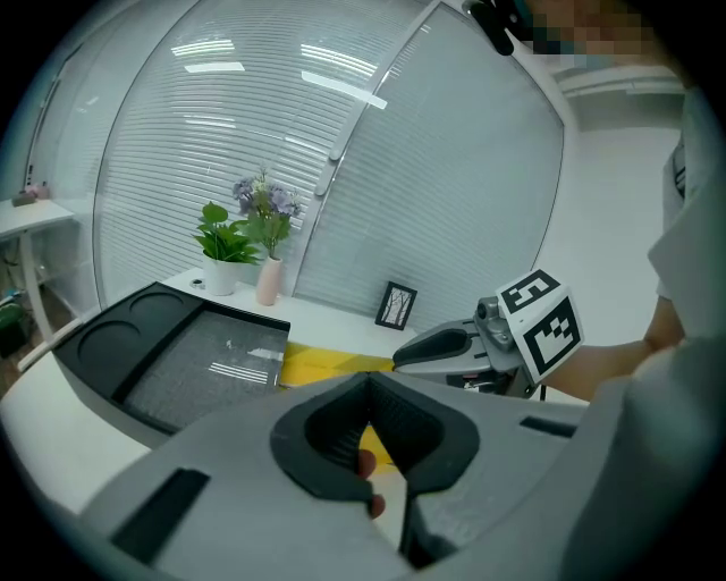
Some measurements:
camera range to the spot at (x=393, y=333) (centimetres)	57.2
farther of the spot at (x=421, y=372) and the spot at (x=374, y=170)	spot at (x=374, y=170)
sensor-to-spot at (x=349, y=267) distance (centimetres)	54.6
farther one between the spot at (x=382, y=382) and the spot at (x=360, y=134)	spot at (x=360, y=134)
the spot at (x=393, y=333) distance from the spot at (x=382, y=382) (centimetres)	49.8
